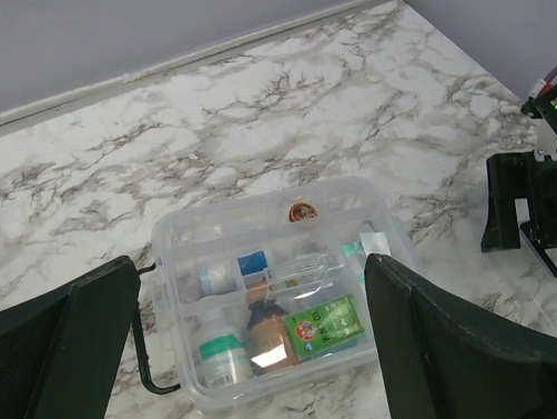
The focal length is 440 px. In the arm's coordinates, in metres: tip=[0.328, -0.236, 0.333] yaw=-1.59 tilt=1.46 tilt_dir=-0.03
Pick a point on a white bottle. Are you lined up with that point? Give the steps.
White bottle: at (221, 349)
Spot straight below the gripper: (229, 387)
Error right in the picture ≈ -0.007 m
Error up in the picture ≈ 0.046 m
Picture right, in the arm's axes = (cos(yaw), sin(yaw)) = (cos(-1.59), sin(-1.59)) = (-0.019, -1.000)
Picture up, in the arm's axes = (-sin(yaw), cos(yaw)) = (1.000, -0.019)
Move = error right × picture right + error up × picture up = -0.007 × (-0.019, -1.000) + 0.046 × (1.000, -0.019) = (0.046, 0.006) m
New position = tip + move = (0.328, -0.236) + (0.046, 0.006) = (0.374, -0.230) m
Length of the move = √(0.046² + 0.006²) = 0.046 m
Lined up (within 0.02 m)? 0.046 ≥ 0.02, so no
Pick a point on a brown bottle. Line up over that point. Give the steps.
Brown bottle: at (271, 349)
Spot straight below the gripper: (229, 387)
Error right in the picture ≈ 0.033 m
Error up in the picture ≈ 0.033 m
Picture right, in the arm's axes = (cos(yaw), sin(yaw)) = (cos(-1.59), sin(-1.59)) = (-0.019, -1.000)
Picture up, in the arm's axes = (-sin(yaw), cos(yaw)) = (1.000, -0.019)
Move = error right × picture right + error up × picture up = 0.033 × (-0.019, -1.000) + 0.033 × (1.000, -0.019) = (0.032, -0.034) m
New position = tip + move = (0.328, -0.236) + (0.032, -0.034) = (0.360, -0.270) m
Length of the move = √(0.032² + (-0.034)²) = 0.047 m
Already lined up (within 0.02 m)? 0.047 ≥ 0.02, so no
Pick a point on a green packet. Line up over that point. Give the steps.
Green packet: at (320, 327)
Spot straight below the gripper: (229, 387)
Error right in the picture ≈ 0.067 m
Error up in the picture ≈ 0.042 m
Picture right, in the arm's axes = (cos(yaw), sin(yaw)) = (cos(-1.59), sin(-1.59)) = (-0.019, -1.000)
Picture up, in the arm's axes = (-sin(yaw), cos(yaw)) = (1.000, -0.019)
Move = error right × picture right + error up × picture up = 0.067 × (-0.019, -1.000) + 0.042 × (1.000, -0.019) = (0.041, -0.068) m
New position = tip + move = (0.328, -0.236) + (0.041, -0.068) = (0.369, -0.304) m
Length of the move = √(0.041² + (-0.068)²) = 0.079 m
Already lined up (within 0.02 m)? 0.079 ≥ 0.02, so no
